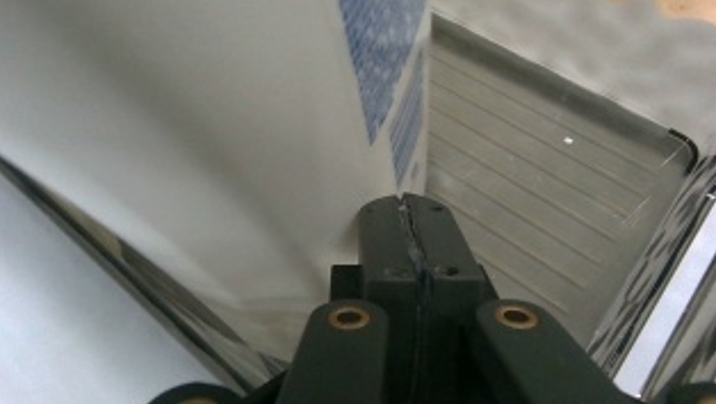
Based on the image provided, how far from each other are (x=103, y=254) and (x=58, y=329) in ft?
0.096

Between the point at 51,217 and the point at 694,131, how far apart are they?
23.6 cm

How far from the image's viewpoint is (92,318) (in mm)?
170

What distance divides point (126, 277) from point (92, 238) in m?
0.023

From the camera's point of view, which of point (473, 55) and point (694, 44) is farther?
point (473, 55)

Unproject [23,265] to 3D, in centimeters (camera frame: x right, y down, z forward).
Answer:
(-12.3, 2.4, 18.1)

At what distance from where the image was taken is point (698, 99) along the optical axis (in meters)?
0.161

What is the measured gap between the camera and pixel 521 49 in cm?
19.4

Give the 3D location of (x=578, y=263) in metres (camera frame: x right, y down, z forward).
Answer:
(0.072, 0.020, 0.162)

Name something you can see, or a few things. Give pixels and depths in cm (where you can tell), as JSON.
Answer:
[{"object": "tray floor", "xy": [546, 183], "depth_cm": 17.4}, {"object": "white bottle", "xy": [158, 106]}]

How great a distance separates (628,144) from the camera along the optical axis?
6.98 inches

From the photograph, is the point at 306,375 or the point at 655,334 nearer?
the point at 306,375

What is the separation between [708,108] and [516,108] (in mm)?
61

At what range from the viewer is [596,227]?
0.167m

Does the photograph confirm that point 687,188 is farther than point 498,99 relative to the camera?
No

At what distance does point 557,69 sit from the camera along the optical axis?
0.623ft

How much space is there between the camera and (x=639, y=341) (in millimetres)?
150

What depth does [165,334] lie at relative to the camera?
0.541 feet
